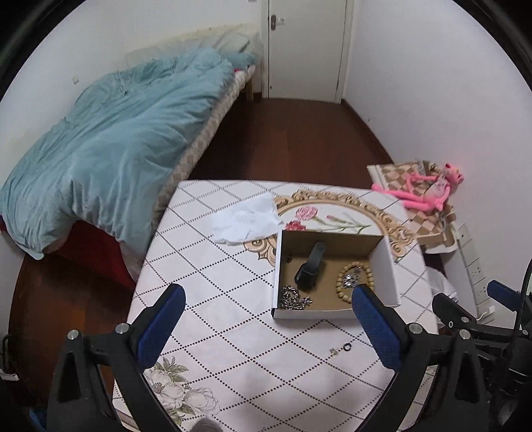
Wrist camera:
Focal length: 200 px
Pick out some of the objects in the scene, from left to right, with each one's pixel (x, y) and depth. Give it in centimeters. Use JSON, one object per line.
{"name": "bed", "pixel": [94, 249], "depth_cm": 39.9}
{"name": "white tissue", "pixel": [256, 218], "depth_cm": 39.0}
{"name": "white cardboard box", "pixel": [293, 249], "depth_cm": 33.3}
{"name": "black smartwatch", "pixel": [305, 278], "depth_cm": 29.1}

